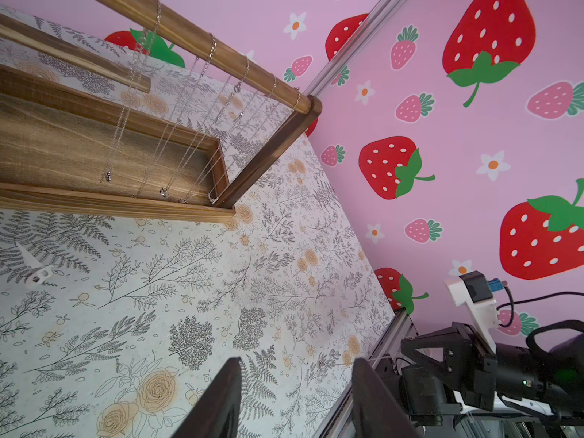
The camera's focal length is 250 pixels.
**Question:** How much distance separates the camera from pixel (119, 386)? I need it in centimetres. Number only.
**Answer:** 26.0

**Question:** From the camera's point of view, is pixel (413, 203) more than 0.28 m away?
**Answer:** Yes

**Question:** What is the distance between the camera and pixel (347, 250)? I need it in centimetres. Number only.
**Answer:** 65.4

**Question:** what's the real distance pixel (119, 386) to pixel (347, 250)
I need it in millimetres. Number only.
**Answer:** 521

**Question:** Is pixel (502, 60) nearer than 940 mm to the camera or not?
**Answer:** Yes

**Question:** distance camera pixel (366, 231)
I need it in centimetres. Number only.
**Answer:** 76.8

